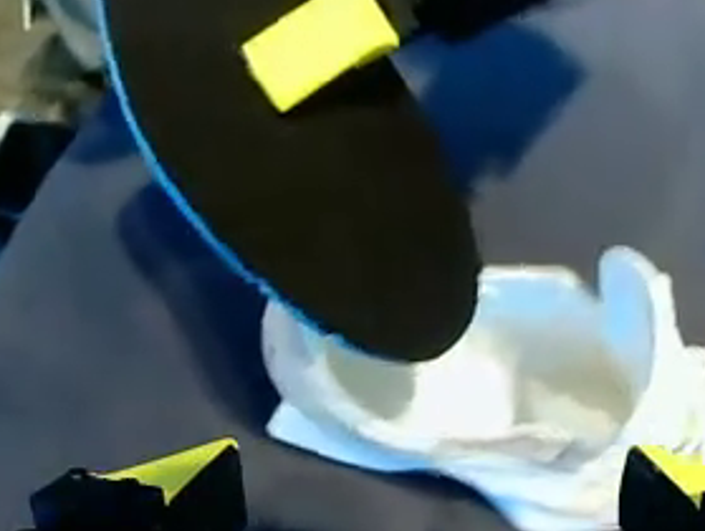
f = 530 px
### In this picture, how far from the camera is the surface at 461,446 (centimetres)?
20.0 centimetres

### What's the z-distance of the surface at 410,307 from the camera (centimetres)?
16.1 centimetres

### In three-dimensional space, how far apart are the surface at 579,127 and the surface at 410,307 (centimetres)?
33.3 centimetres

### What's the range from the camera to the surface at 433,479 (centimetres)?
28.0 centimetres

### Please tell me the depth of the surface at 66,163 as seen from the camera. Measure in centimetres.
36.6 centimetres

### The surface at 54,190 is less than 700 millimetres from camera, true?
yes

